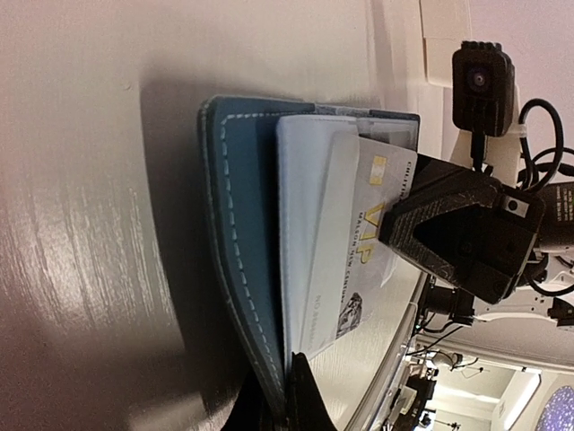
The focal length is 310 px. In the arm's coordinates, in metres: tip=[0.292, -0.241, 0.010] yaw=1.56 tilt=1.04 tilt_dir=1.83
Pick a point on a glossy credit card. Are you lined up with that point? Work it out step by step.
Glossy credit card: at (362, 260)
Going straight down, the gripper lands at: (258, 361)
Gap right in the picture ≈ 0.054 m
Gap up in the picture ≈ 0.023 m
Picture right, in the arm's axes = (cos(yaw), sin(yaw)) = (cos(1.56), sin(1.56)) = (0.011, 1.000)
Picture up, in the arm's axes = (-sin(yaw), cos(yaw)) = (-1.000, 0.011)
Move = gap right × picture right + gap up × picture up = 0.054 × (0.011, 1.000) + 0.023 × (-1.000, 0.011) = (-0.022, 0.054) m
Goal = tip + move = (0.292, -0.241) + (-0.022, 0.054) = (0.270, -0.187) m
Distance to move = √((-0.022)² + 0.054²) = 0.058 m
Lined up (within 0.02 m)? 0.058 ≥ 0.02, so no
